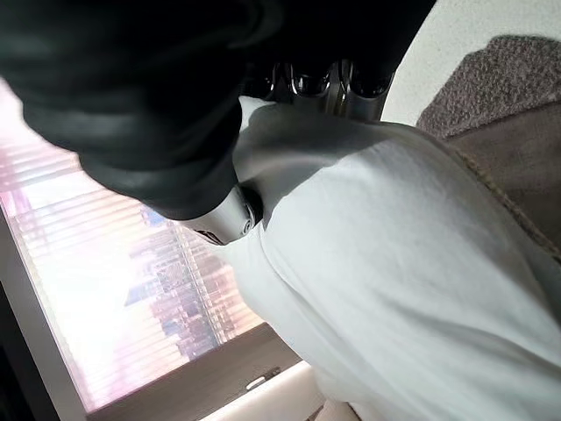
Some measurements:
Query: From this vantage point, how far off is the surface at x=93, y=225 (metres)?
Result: 1.228 m.
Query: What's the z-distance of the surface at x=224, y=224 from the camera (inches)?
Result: Around 3.4 in.
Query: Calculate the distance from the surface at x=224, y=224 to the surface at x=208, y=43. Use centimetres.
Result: Around 4.8 cm.
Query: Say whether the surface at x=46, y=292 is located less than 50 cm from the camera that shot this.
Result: No
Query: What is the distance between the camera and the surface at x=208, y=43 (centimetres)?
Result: I'd say 5.2 cm.
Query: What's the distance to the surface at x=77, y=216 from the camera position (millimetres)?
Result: Roughly 1190 mm.
